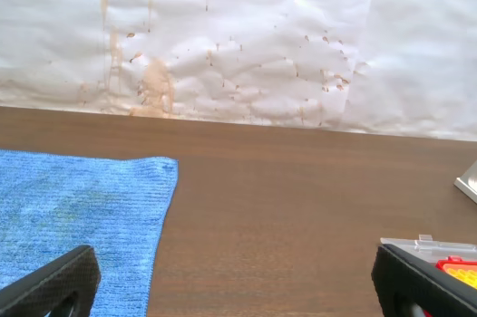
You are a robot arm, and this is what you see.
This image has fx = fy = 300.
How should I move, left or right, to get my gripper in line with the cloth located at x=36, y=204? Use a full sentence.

For alignment with the cloth located at x=36, y=204, the direction of travel is left.

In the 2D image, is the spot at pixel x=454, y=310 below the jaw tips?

Yes.

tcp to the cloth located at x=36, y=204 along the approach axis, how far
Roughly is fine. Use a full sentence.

Only counting the approach direction, the cloth located at x=36, y=204 is forward of the fingertip plane by 8 inches.

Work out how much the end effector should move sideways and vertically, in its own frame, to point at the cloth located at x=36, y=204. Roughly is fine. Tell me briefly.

Go 9 inches left and 5 inches down.

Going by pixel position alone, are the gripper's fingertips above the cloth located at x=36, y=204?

No.

